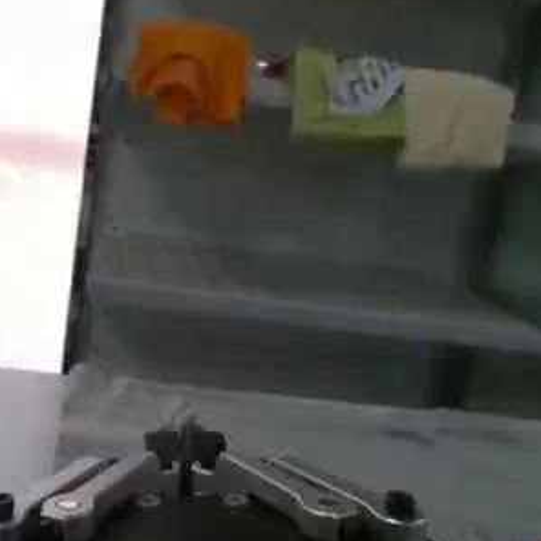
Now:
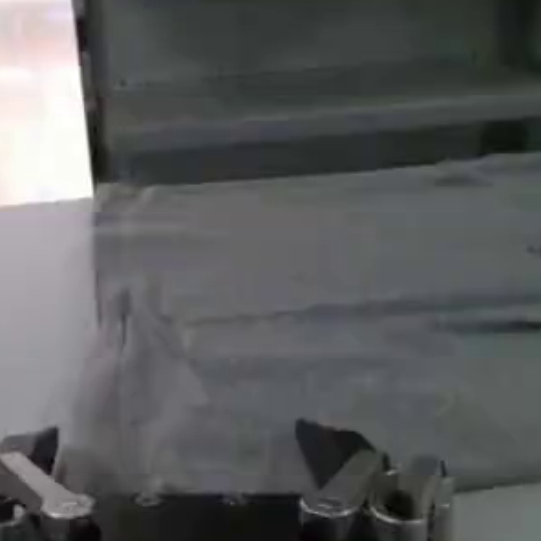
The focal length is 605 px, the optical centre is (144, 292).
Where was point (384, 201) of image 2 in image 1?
[340, 443]
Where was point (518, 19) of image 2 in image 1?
[478, 249]
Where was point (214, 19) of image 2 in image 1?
[211, 190]
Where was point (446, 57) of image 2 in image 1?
[413, 268]
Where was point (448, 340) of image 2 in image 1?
out of view
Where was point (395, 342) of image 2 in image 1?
out of view
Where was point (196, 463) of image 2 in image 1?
out of view
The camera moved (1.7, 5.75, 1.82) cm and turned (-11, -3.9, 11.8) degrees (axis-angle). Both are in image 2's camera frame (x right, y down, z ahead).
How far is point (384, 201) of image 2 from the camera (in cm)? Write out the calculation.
In image 1: (340, 443)
Lens distortion: small
Corrected for the turn = (340, 443) rotated by (11, 3.9, -11.8) degrees = (397, 280)
Parallax in y = 280 - 201 = 79 px
Pixels from centre = 280 - 292 = -12 px
Depth = (focal length · move down - pixels from centre · move ahead) / parallax = (605 · 5.75 - (-12) · 1.82) / 79 = (3478.75 - (-21.84)) / 79 = 3500.59 / 79 = 44.3 cm
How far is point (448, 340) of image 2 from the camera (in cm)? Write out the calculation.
In image 1: out of view, so can't triangulate
Depth ≈ 27.4 cm
